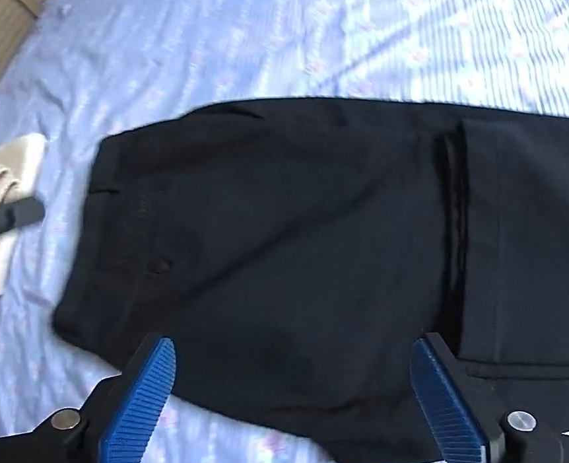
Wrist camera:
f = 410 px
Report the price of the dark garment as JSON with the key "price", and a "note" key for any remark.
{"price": null, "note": "The price can't be told from the photo."}

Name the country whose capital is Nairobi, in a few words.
Kenya, in East Africa

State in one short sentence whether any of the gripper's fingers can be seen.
Yes, the gripper's fingers can be seen.

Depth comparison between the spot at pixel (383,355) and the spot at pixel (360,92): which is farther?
The spot at pixel (360,92).

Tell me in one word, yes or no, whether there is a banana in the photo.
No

